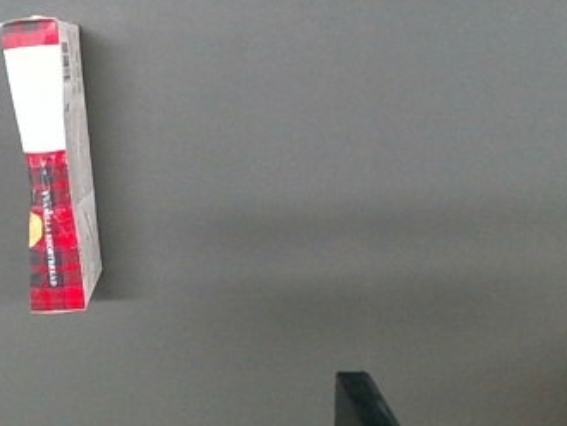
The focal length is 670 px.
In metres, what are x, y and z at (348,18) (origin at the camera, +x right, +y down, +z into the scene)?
(0.050, -0.151, 0.521)

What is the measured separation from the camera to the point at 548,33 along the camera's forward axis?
54.7cm

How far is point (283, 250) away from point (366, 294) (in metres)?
0.080

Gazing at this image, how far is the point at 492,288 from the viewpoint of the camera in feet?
1.952

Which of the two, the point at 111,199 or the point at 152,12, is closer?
the point at 152,12

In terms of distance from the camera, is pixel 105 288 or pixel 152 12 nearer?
pixel 152 12

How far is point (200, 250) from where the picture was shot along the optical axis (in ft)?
1.805

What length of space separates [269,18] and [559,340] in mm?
368

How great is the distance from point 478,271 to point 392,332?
8.7 centimetres

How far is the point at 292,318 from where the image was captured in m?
0.579

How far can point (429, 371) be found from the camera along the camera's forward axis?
0.609m

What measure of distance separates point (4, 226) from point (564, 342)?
48.2cm

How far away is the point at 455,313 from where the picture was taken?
59.7 centimetres

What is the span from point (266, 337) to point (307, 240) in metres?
0.091

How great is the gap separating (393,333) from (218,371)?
6.02 inches

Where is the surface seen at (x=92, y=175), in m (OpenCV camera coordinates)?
(-0.161, -0.032, 0.545)

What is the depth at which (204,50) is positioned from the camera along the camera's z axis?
51.0 cm

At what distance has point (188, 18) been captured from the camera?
0.502m

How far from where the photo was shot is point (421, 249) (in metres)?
0.577

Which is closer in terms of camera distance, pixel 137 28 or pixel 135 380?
pixel 137 28

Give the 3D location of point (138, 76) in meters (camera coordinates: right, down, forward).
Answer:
(-0.113, -0.106, 0.507)
